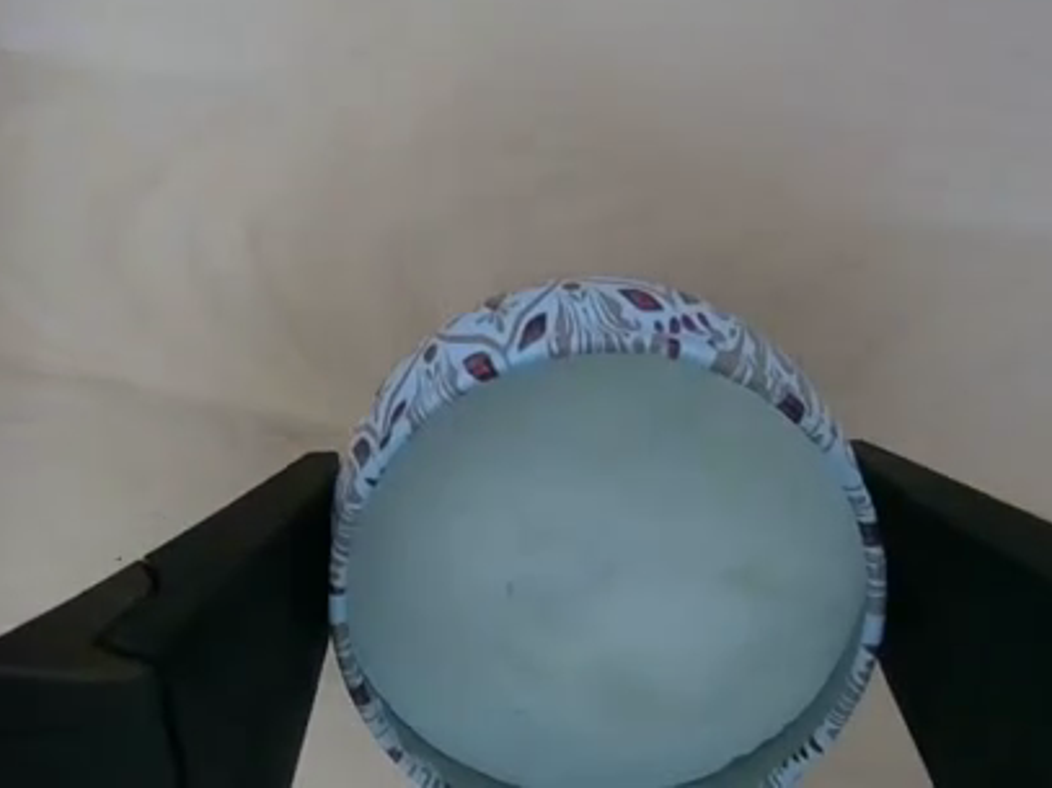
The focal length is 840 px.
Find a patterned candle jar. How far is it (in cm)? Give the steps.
Position in the image: (611, 556)
Edge pixels: (337, 533), (877, 533)
Size in the image = 877 − 337 = 540 px
Real size ≈ 5.8 cm
Distance = focal length × real size / size in the image = 840 × 5.8 / 540 = 9.0 cm
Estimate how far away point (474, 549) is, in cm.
9.6
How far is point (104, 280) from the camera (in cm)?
13.3
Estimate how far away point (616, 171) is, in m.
0.125
